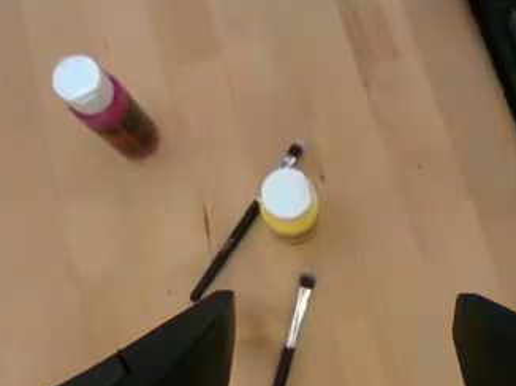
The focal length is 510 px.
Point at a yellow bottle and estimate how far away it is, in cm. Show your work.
Location: (288, 203)
Edge pixels: (260, 205), (317, 205)
Size in pixels = 317 - 260 = 57 px
Physical size ≈ 3.0 cm
Distance from the camera = focal length · physical size / size in pixels = 510 · 3.0 / 57 = 26.8 cm
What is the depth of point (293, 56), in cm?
38.4
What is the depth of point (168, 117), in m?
0.38
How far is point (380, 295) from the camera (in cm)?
35.2
